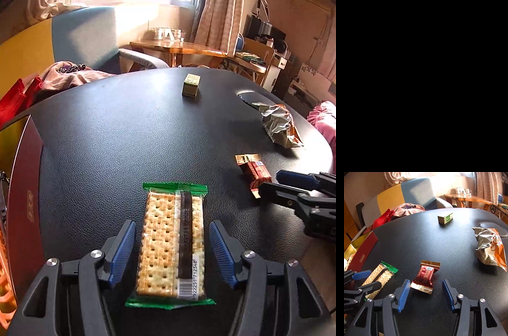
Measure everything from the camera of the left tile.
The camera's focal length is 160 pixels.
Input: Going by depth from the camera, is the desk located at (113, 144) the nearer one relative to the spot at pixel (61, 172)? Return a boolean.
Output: False
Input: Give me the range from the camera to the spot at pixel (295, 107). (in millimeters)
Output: 1679mm.
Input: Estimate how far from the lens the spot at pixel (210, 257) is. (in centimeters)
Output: 11.9cm.
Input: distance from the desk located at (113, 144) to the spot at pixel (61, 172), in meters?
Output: 0.077m.
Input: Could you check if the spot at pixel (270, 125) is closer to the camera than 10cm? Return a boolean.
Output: False
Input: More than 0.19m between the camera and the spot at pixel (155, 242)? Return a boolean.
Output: False
